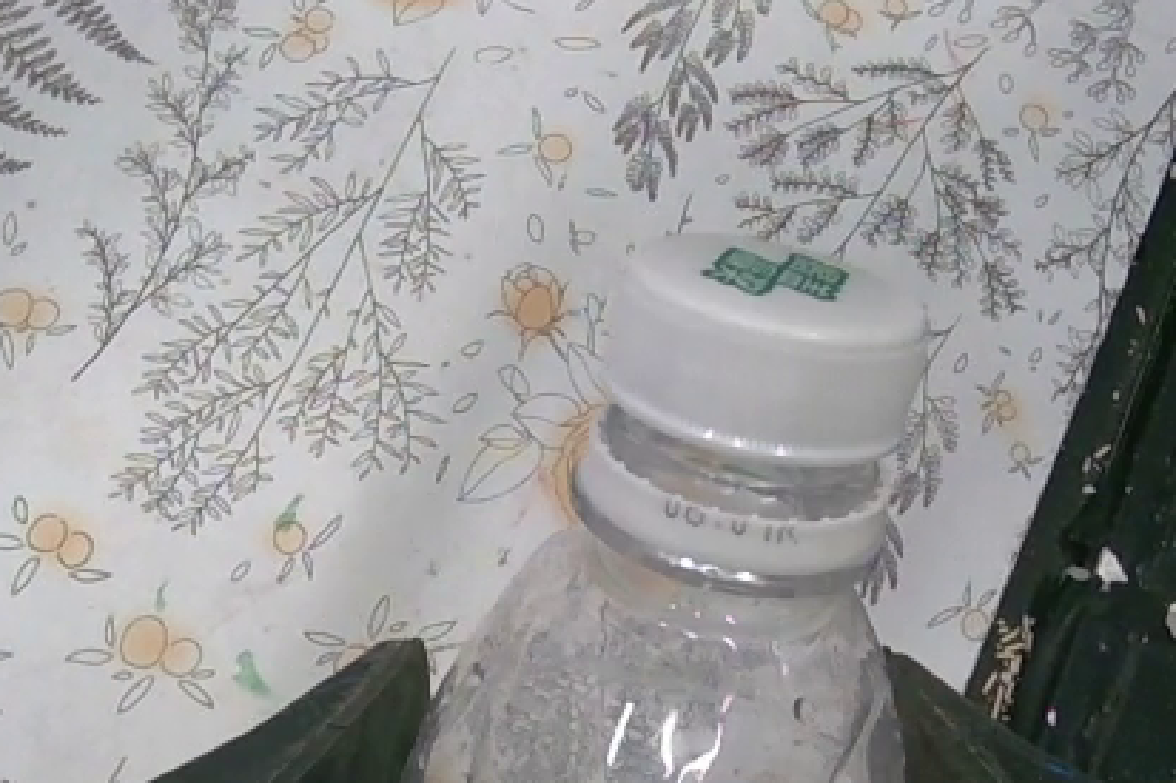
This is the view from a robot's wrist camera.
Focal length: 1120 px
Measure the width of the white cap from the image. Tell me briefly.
That'd be about 28 mm.
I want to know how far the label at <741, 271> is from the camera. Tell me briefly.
Around 102 mm.
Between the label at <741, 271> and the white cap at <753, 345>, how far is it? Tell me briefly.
I'd say 12 mm.
